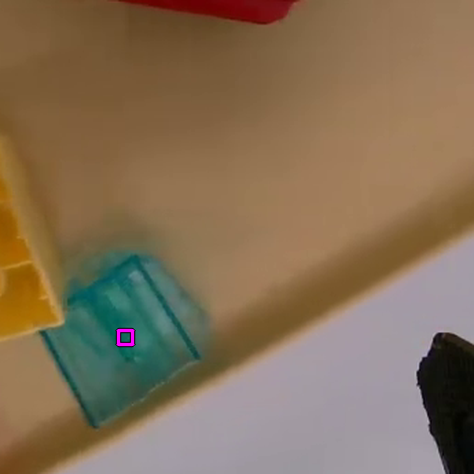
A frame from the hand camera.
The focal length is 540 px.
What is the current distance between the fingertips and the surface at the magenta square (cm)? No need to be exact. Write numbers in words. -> four centimetres
